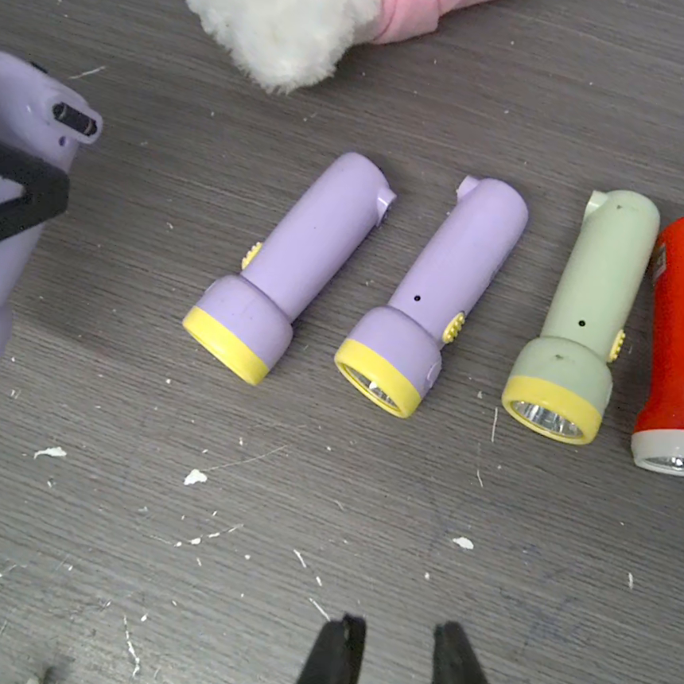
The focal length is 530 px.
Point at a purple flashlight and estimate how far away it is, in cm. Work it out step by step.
Pixel: (243, 316)
Edges: (216, 357), (376, 167)
Size in the image = √((376 - 216)² + (357 - 167)²) = 248 px
Physical size ≈ 11.6 cm
Depth = focal length · physical size / size in the image = 530 · 11.6 / 248 = 24.8 cm
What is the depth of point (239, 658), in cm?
24.7
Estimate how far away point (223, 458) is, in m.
0.270
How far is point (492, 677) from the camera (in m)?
0.244
